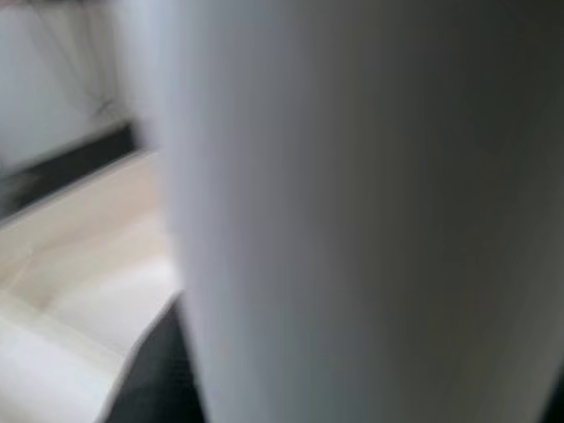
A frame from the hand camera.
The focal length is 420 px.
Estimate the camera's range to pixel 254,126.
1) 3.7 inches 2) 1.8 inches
2
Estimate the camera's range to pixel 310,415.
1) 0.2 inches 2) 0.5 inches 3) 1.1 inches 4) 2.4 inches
4
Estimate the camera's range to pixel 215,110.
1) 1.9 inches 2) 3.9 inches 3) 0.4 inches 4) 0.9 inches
1
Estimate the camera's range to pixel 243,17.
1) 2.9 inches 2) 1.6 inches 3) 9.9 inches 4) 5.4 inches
2
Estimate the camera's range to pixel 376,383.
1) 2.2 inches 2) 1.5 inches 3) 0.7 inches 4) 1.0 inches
1
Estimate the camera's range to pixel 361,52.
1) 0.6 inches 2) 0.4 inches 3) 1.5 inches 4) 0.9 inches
3
